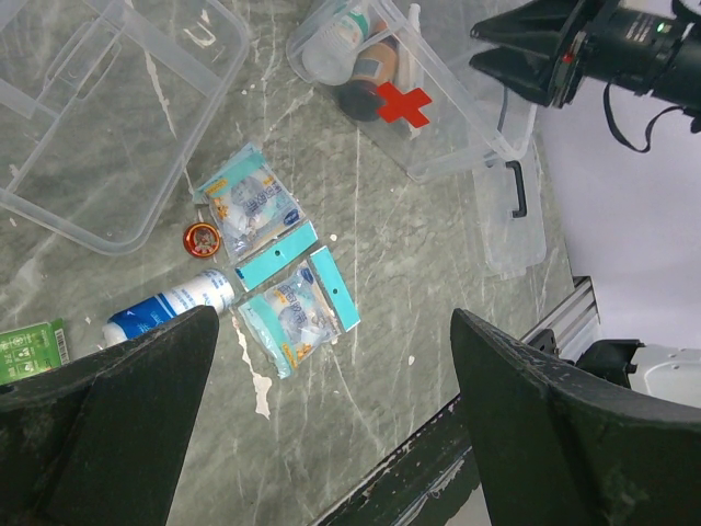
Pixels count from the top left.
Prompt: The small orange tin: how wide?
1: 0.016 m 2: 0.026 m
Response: 2

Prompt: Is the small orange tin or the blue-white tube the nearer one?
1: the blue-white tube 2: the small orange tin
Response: 1

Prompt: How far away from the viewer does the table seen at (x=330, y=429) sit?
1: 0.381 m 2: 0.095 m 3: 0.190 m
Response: 1

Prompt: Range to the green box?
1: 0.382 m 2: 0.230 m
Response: 2

